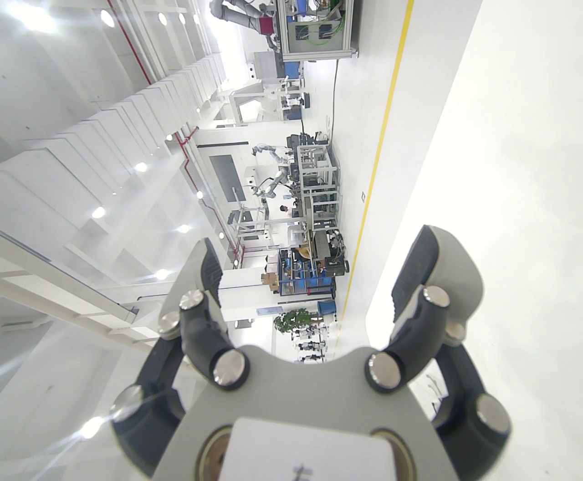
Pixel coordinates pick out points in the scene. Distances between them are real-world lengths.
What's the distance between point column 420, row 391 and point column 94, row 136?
about 19.4 feet

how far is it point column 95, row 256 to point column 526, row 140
about 25.7 feet

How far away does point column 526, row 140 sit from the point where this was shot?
about 0.6 feet

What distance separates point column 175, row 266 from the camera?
about 25.0 feet

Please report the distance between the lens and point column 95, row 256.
about 17.6 feet

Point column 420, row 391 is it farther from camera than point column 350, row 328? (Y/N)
N

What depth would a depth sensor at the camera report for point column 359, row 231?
about 10.4 feet

